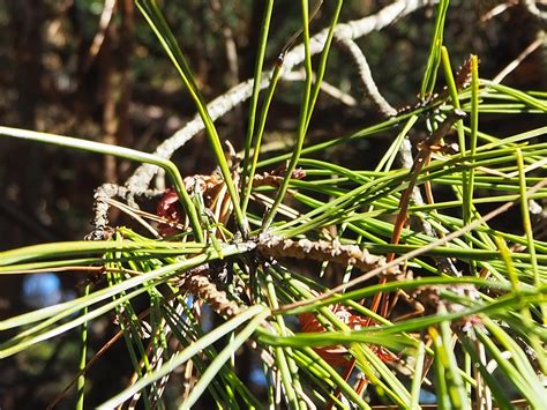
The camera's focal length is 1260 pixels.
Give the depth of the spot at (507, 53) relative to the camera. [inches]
39.0 inches.
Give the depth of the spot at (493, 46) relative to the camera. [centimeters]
101.2 centimeters.
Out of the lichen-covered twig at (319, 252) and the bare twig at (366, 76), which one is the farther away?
The bare twig.
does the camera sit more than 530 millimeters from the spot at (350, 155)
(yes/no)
Yes.
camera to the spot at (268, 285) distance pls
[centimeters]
52.0 centimeters.
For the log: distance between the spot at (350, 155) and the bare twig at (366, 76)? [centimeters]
28.2 centimeters.
